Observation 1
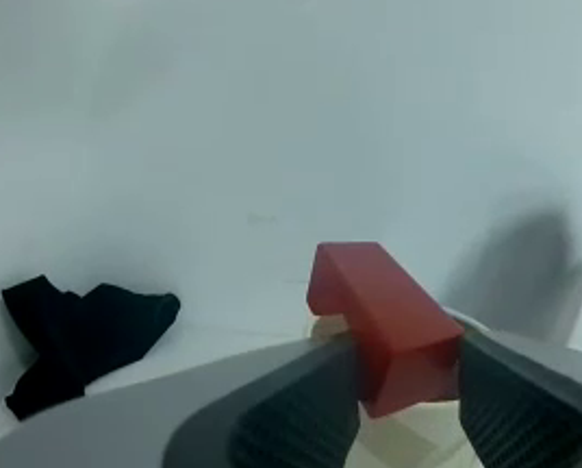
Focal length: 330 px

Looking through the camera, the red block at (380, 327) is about 10.5 cm away.
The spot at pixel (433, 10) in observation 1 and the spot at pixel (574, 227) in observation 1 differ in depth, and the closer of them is the spot at pixel (433, 10) in observation 1.
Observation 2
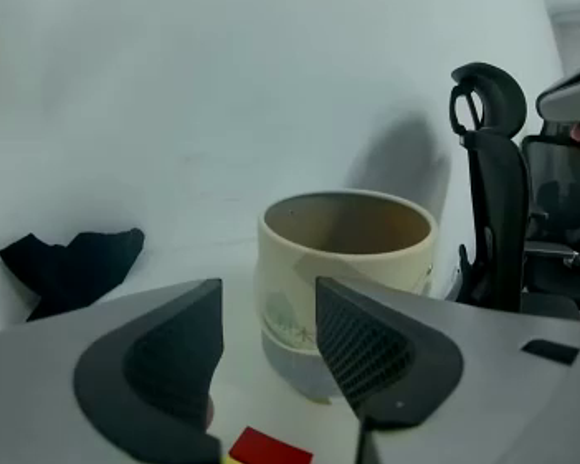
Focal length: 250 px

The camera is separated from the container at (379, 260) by 17.7 cm.
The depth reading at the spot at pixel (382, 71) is 55.6 cm.
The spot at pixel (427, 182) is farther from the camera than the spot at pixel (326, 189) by 16.2 cm.
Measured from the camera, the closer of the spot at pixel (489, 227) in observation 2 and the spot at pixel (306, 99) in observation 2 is the spot at pixel (306, 99) in observation 2.
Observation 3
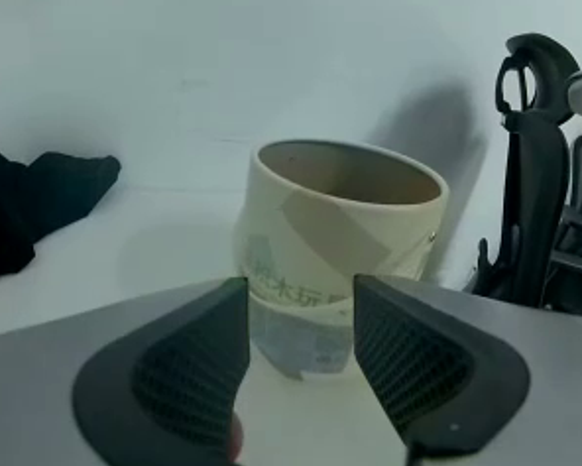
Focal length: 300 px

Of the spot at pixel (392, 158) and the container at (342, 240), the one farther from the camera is the spot at pixel (392, 158).
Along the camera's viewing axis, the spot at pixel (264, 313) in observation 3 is 25.6 cm out.
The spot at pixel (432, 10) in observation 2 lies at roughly 54.1 cm from the camera.
